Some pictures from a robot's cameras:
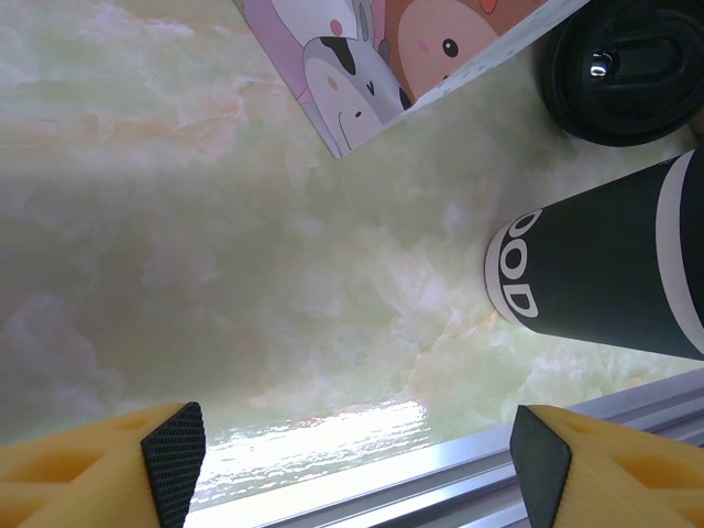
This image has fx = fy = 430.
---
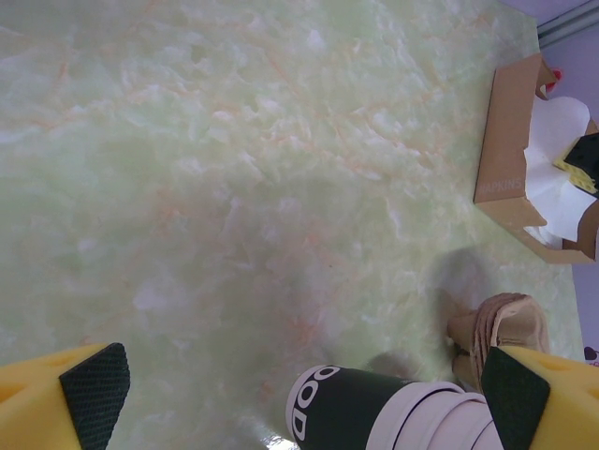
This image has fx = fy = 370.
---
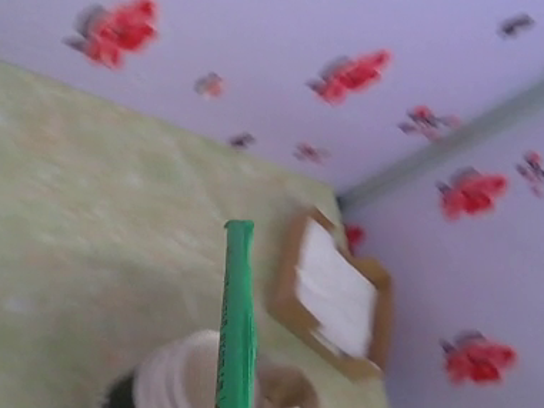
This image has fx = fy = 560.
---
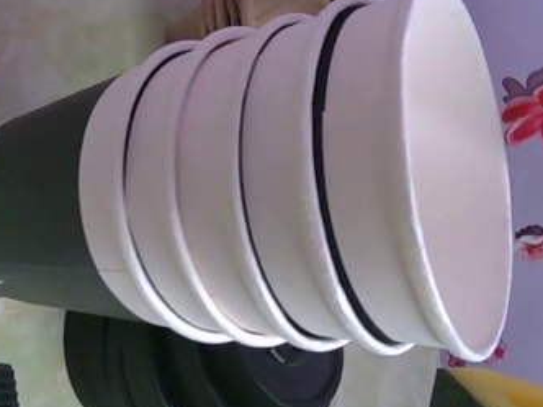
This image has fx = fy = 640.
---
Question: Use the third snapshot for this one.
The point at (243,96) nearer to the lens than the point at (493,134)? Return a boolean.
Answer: True

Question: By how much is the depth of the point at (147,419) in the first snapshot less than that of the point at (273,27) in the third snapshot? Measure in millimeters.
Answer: 628 mm

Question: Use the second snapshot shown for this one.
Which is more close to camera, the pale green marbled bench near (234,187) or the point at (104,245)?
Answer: The point at (104,245)

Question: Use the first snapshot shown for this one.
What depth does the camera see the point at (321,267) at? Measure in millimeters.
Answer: 193 mm

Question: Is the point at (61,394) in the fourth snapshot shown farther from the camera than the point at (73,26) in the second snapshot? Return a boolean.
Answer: True

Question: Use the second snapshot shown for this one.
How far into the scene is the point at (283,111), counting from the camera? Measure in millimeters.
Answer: 293 mm

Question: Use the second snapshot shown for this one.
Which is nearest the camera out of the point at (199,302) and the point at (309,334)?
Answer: The point at (199,302)

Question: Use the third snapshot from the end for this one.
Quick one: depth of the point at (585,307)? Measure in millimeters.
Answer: 628 mm

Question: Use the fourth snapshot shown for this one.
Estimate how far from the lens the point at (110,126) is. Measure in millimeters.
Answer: 159 mm

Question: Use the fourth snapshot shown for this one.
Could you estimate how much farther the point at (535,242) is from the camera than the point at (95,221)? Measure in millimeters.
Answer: 546 mm

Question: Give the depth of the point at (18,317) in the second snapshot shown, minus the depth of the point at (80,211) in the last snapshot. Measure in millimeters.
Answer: 26 mm

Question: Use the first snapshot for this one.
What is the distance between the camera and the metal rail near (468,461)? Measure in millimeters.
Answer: 217 mm

